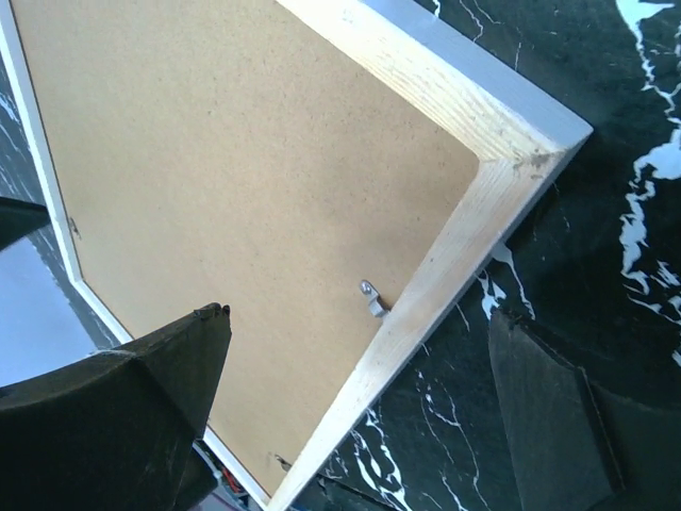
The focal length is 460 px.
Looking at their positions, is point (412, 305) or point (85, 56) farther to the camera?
point (85, 56)

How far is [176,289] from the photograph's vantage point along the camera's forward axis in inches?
14.42

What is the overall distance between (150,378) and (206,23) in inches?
5.93

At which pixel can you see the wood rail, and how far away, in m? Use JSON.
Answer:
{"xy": [460, 256], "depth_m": 0.154}

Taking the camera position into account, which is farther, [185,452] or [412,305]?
[412,305]

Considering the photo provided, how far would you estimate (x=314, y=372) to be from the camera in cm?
27.4

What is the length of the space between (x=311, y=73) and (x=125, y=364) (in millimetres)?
116

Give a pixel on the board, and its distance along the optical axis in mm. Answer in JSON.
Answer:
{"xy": [236, 160], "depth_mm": 225}

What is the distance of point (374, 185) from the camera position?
16.9cm

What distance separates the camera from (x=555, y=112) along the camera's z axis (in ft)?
0.375

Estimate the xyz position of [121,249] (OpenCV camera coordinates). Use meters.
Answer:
(-0.185, -0.005, 0.408)

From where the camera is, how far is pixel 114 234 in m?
0.400

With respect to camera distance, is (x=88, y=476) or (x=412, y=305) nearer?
(x=88, y=476)

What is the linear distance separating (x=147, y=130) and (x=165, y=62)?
57mm

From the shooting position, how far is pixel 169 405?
10.9cm

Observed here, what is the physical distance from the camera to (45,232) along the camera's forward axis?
587 mm

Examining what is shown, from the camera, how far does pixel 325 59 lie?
15.7 centimetres

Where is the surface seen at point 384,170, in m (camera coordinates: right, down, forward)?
(0.016, -0.030, 0.162)

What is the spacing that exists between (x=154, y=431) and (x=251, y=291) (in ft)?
0.594
